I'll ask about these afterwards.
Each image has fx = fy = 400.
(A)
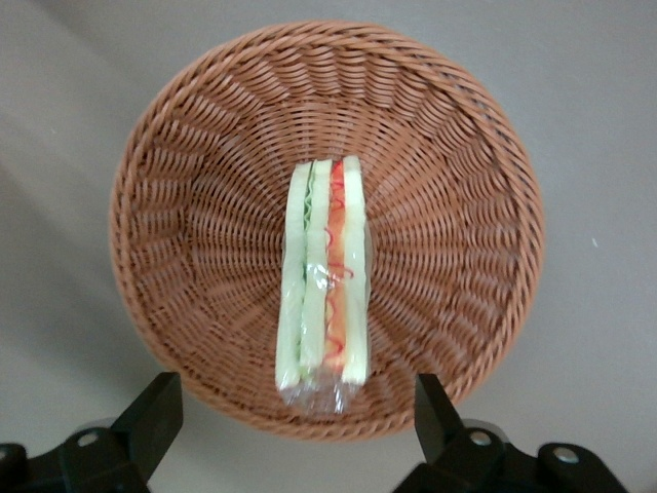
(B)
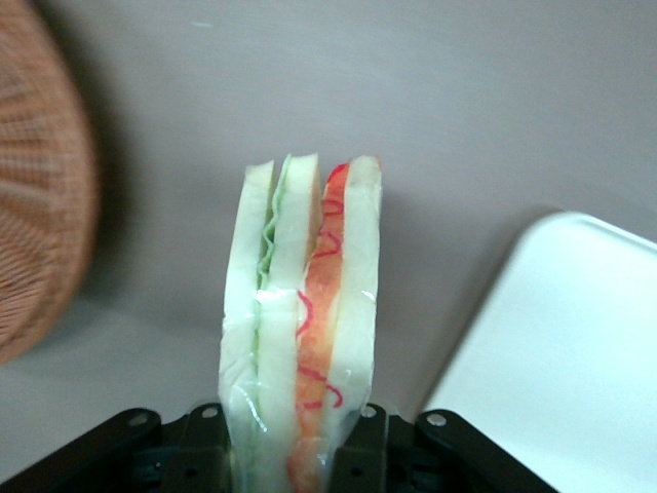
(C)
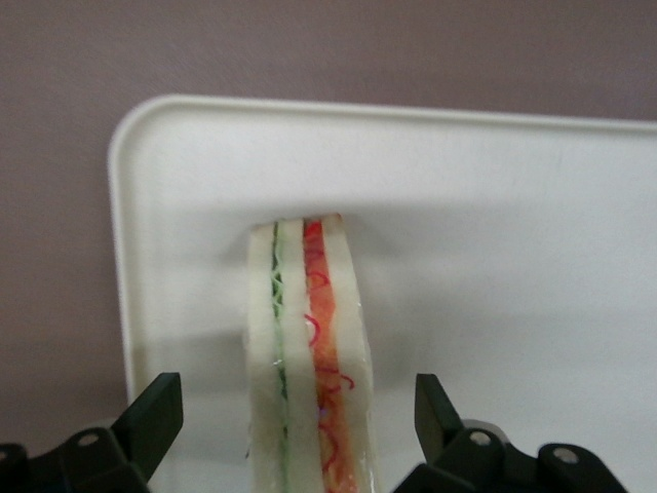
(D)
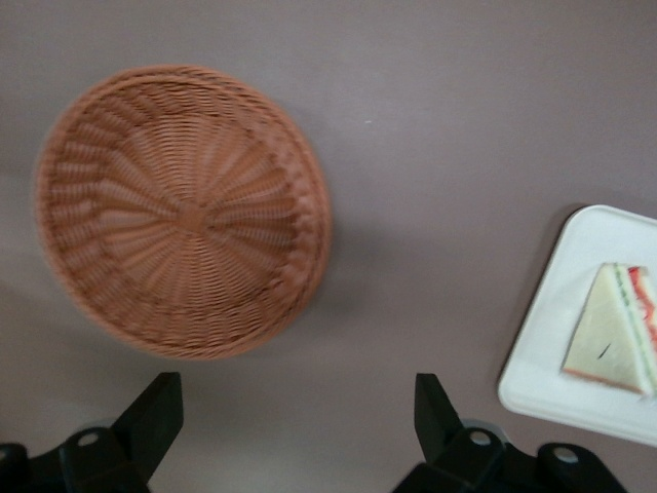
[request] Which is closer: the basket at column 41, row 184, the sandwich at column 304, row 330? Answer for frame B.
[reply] the sandwich
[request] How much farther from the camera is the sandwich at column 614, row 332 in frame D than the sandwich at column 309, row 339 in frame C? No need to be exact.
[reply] 12 inches
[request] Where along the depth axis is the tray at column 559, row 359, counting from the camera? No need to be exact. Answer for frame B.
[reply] approx. 11 inches
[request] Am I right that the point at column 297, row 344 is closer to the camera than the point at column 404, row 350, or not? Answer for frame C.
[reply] yes
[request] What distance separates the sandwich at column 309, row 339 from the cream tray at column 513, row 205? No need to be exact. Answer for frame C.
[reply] approx. 5 inches
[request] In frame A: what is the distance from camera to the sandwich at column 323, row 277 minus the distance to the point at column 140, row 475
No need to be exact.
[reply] approx. 6 inches
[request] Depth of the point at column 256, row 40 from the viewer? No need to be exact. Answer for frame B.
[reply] approx. 10 inches
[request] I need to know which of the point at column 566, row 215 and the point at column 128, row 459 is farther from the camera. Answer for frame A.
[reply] the point at column 566, row 215
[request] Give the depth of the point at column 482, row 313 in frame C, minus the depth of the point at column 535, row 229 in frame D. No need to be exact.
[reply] -8 inches
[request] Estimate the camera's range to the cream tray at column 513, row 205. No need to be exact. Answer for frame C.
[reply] approx. 9 inches
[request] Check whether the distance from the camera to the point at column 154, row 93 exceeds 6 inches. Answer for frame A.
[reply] yes
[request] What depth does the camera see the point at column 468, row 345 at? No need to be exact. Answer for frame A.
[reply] approx. 12 inches
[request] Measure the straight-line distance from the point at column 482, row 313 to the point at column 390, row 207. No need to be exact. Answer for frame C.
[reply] approx. 3 inches
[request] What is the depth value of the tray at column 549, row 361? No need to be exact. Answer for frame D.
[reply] approx. 19 inches
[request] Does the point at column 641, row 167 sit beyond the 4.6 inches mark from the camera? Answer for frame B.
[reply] yes
